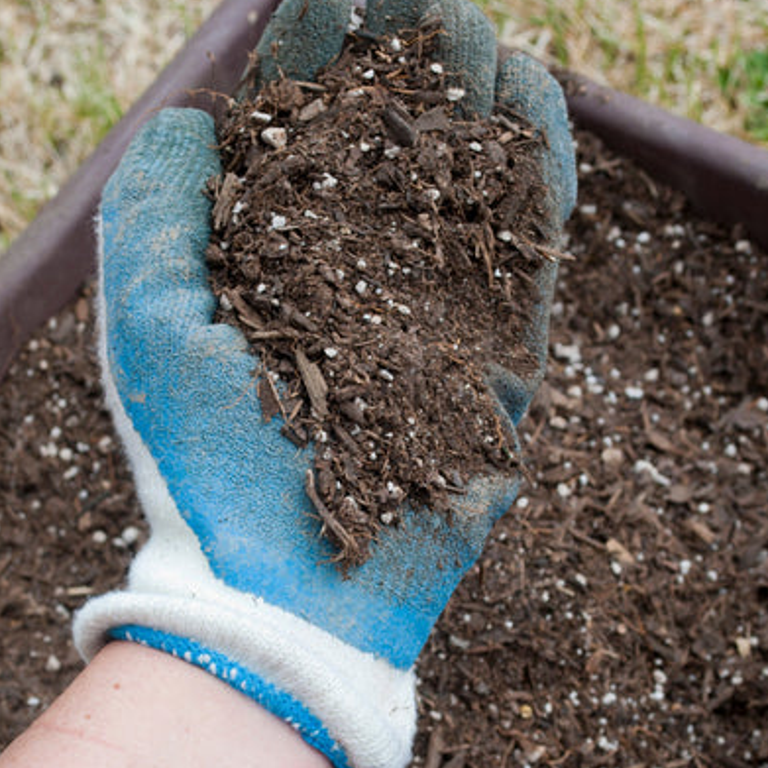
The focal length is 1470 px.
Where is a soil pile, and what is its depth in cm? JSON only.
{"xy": [380, 275], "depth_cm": 35.3}
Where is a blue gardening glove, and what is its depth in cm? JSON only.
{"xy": [240, 462], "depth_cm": 33.7}
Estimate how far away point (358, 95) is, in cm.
36.4
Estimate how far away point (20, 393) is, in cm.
46.6
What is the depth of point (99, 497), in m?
0.456
